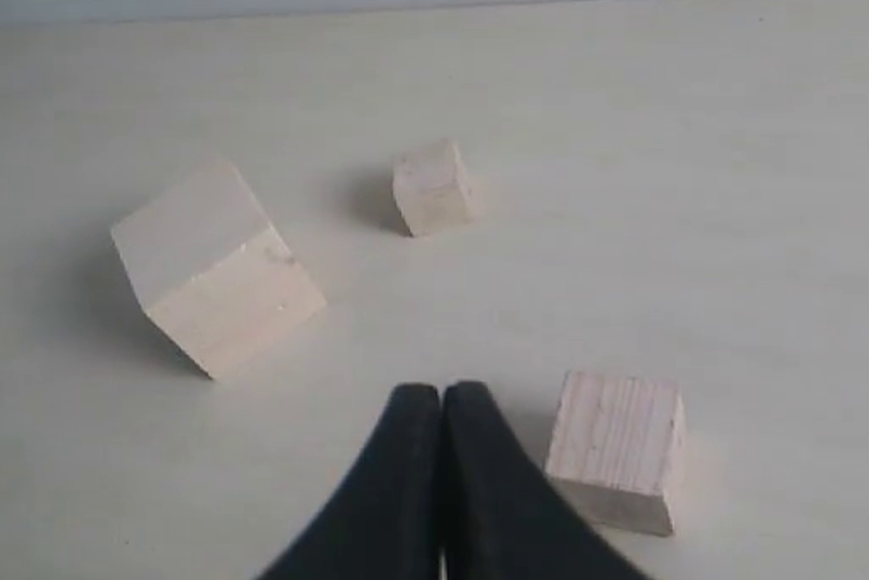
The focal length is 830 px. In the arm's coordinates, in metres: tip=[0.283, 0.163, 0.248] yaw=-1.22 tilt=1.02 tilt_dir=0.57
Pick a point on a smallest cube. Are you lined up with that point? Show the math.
Smallest cube: pixel (431, 187)
Where the gripper would land, going straight down: below the picture
Error right in the picture ≈ -0.084 m
Error up in the picture ≈ 0.256 m
Picture right, in the arm's axes = (cos(yaw), sin(yaw)) = (cos(-1.22), sin(-1.22)) = (0.344, -0.939)
Picture up, in the arm's axes = (-sin(yaw), cos(yaw)) = (0.939, 0.344)
Move = error right × picture right + error up × picture up = -0.084 × (0.344, -0.939) + 0.256 × (0.939, 0.344) = (0.211, 0.167) m
Target = tip + move = (0.283, 0.163) + (0.211, 0.167) = (0.494, 0.330) m
Distance to move = √(0.211² + 0.167²) = 0.269 m
Lined up (within 0.02 m)? 0.269 ≥ 0.02, so no
